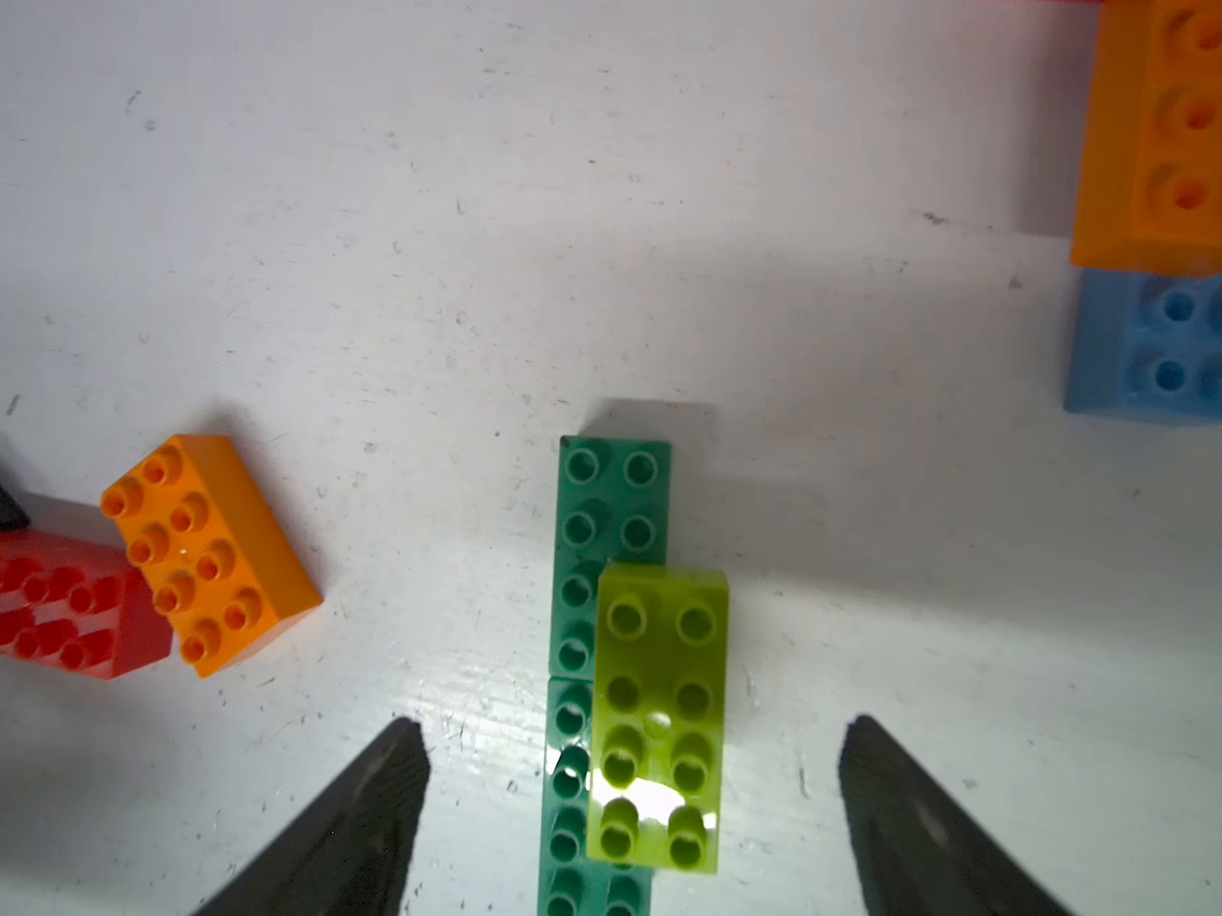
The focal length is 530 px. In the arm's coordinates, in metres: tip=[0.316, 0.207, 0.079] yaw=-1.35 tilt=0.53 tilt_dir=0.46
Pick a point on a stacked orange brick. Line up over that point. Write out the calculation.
Stacked orange brick: pixel (1194, 120)
Where the gripper would land: (652, 681)
Gap right in the picture: about 0.118 m
Gap up in the picture: about 0.119 m
Picture right, in the arm's axes = (cos(yaw), sin(yaw)) = (cos(-1.35), sin(-1.35)) = (0.219, -0.976)
Picture up, in the arm's axes = (-sin(yaw), cos(yaw)) = (0.976, 0.219)
Move = gap right * picture right + gap up * picture up = 0.118 * (0.219, -0.976) + 0.119 * (0.976, 0.219) = (0.142, -0.089) m
New position = tip + move = (0.316, 0.207) + (0.142, -0.089) = (0.458, 0.118) m
Length of the move = sqrt(0.142^2 + (-0.089)^2) = 0.168 m
Lined up already (within 0.02 m)? 0.168 >= 0.02, so no
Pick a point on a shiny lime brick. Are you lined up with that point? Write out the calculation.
Shiny lime brick: pixel (659, 713)
Where the gripper would land: (652, 681)
Gap right in the picture: about 0.002 m
Gap up in the picture: about -0.007 m
Picture right, in the arm's axes = (cos(yaw), sin(yaw)) = (cos(-1.35), sin(-1.35)) = (0.219, -0.976)
Picture up, in the arm's axes = (-sin(yaw), cos(yaw)) = (0.976, 0.219)
Move = gap right * picture right + gap up * picture up = 0.002 * (0.219, -0.976) + (-0.007) * (0.976, 0.219) = (-0.006, -0.003) m
New position = tip + move = (0.316, 0.207) + (-0.006, -0.003) = (0.310, 0.204) m
Length of the move = sqrt((-0.006)^2 + (-0.003)^2) = 0.007 m
Lined up (within 0.02 m)? 0.007 < 0.02, so yes
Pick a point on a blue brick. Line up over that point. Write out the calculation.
Blue brick: pixel (1169, 348)
Where the gripper would land: (652, 681)
Gap right in the picture: about 0.128 m
Gap up in the picture: about 0.077 m
Picture right, in the arm's axes = (cos(yaw), sin(yaw)) = (cos(-1.35), sin(-1.35)) = (0.219, -0.976)
Picture up, in the arm's axes = (-sin(yaw), cos(yaw)) = (0.976, 0.219)
Move = gap right * picture right + gap up * picture up = 0.128 * (0.219, -0.976) + 0.077 * (0.976, 0.219) = (0.103, -0.108) m
New position = tip + move = (0.316, 0.207) + (0.103, -0.108) = (0.419, 0.099) m
Length of the move = sqrt(0.103^2 + (-0.108)^2) = 0.149 m
Lined up already (within 0.02 m)? 0.149 >= 0.02, so no
